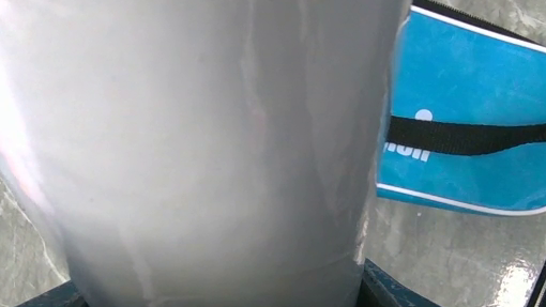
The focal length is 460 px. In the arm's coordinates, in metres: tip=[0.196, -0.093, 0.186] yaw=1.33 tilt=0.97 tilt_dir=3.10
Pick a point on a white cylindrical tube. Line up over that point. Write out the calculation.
White cylindrical tube: at (163, 73)
Where the gripper would land: (327, 242)
Gap right in the image ≈ 0.020 m (measured parallel to the ground, though from here the point appears left of the landing spot)
Gap up in the image ≈ 0.029 m
Image right, in the arm's axes = (cos(yaw), sin(yaw)) = (cos(1.33), sin(1.33)) = (0.238, 0.971)
Image up, in the arm's axes = (-sin(yaw), cos(yaw)) = (-0.971, 0.238)
Move = gap right · image right + gap up · image up = 0.020 · (0.238, 0.971) + 0.029 · (-0.971, 0.238) = (-0.023, 0.026) m
New position = tip + move = (0.196, -0.093) + (-0.023, 0.026) = (0.173, -0.067) m
Length of the move = √((-0.023)² + 0.026²) = 0.035 m
Lined up already (within 0.02 m)? 0.035 ≥ 0.02, so no
